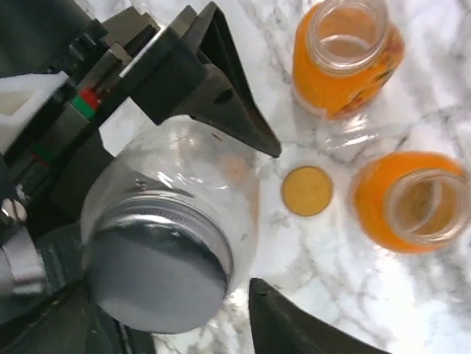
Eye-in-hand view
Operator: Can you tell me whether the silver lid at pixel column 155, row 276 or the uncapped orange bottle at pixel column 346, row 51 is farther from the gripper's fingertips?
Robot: The uncapped orange bottle
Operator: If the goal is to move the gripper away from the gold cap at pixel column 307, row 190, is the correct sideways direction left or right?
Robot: Left
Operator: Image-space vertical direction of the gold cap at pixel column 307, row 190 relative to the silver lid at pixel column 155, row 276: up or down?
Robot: Up
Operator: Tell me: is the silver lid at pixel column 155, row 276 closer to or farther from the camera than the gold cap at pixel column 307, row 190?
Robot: Closer
